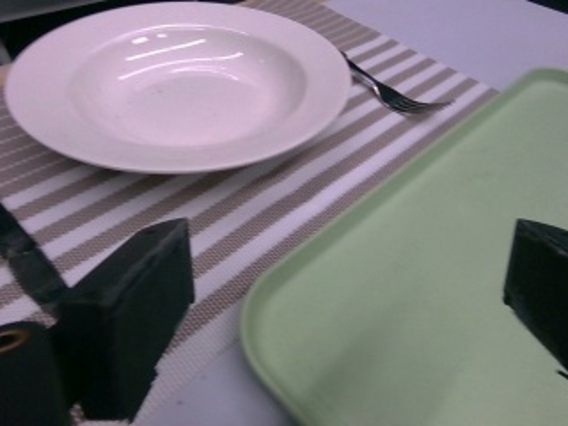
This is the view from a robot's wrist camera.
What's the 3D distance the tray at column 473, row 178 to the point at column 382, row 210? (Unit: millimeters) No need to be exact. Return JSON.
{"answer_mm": 72}
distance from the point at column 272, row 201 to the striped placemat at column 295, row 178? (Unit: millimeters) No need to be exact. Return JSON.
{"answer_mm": 24}
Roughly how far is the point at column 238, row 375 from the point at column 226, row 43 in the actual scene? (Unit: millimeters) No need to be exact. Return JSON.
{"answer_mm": 250}
